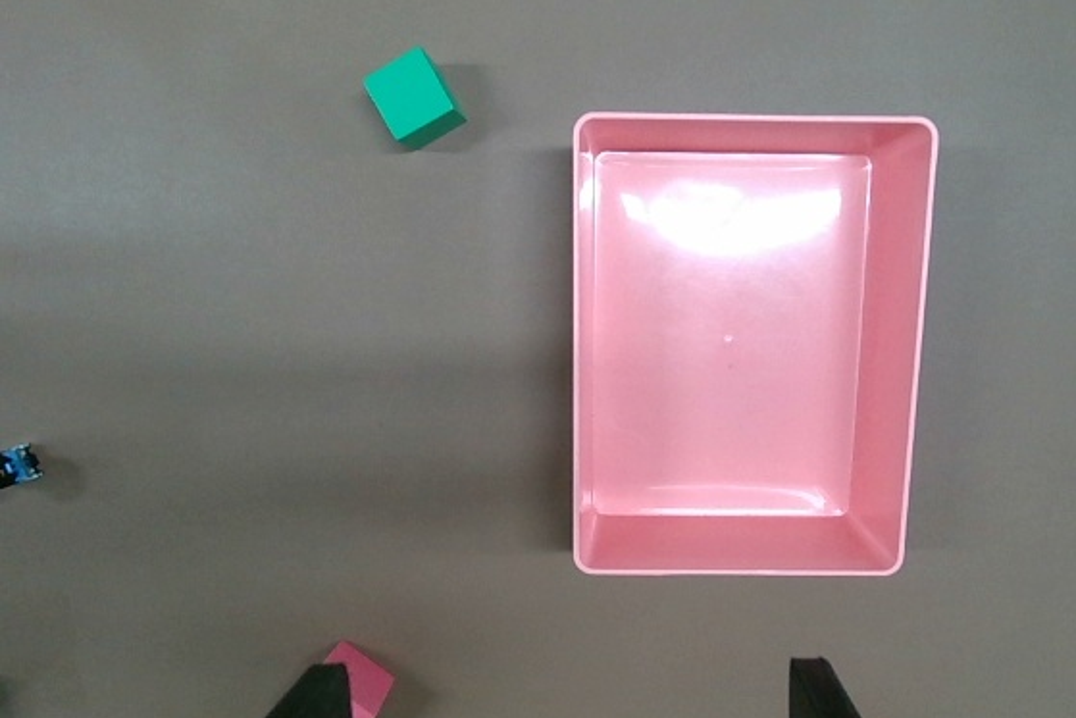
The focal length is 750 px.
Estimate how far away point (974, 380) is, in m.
0.617
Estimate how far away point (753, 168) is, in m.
0.583
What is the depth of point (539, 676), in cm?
67.0
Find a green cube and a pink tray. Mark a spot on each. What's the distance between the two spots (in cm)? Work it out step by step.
Green cube: at (416, 106), depth: about 53.3 cm
Pink tray: at (751, 251), depth: about 59.5 cm
Difference in the image plane: about 26.7 cm
Depth difference = 59.5 - 53.3 = 6.2 cm
Straight-line distance = sqrt(difference in the image plane^2 + depth difference^2) = sqrt(26.7^2 + 6.2^2) = 27.4 cm
